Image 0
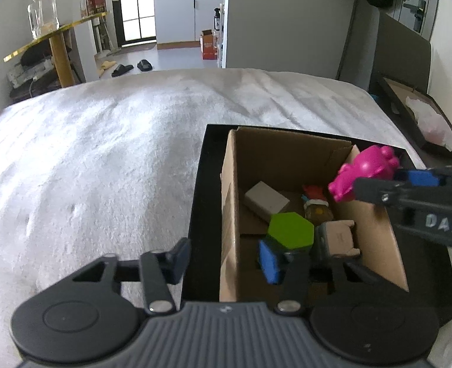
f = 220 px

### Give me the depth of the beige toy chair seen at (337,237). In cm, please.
20.3

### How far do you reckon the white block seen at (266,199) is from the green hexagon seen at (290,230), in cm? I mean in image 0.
6.2

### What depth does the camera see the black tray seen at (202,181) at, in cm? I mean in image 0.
29.1

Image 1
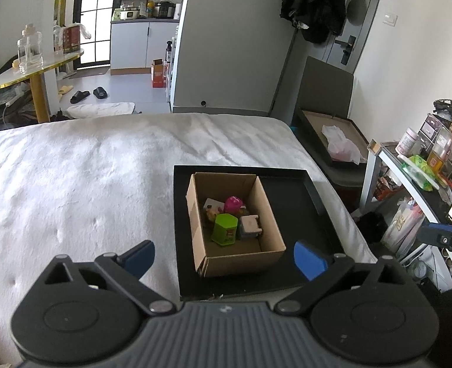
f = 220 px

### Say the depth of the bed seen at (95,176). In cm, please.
53.8

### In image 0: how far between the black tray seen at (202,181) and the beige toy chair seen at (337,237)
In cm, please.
18.2

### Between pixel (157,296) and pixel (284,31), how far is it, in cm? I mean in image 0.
168.0

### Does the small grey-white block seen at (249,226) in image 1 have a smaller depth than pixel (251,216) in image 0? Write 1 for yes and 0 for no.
0

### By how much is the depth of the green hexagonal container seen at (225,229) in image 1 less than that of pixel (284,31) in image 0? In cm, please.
80.7

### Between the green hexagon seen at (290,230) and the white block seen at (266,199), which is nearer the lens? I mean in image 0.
green hexagon

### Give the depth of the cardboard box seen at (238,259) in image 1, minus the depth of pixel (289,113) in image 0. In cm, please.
-11.0

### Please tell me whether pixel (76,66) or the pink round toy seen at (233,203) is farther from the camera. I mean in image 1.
pixel (76,66)

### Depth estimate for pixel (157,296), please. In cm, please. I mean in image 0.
6.3

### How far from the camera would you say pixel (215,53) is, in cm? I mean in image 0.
187.7

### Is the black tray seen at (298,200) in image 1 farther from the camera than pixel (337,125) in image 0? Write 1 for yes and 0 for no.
1

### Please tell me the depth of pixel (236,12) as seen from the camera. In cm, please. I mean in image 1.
128.3

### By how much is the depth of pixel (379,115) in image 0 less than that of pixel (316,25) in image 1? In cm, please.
59.9

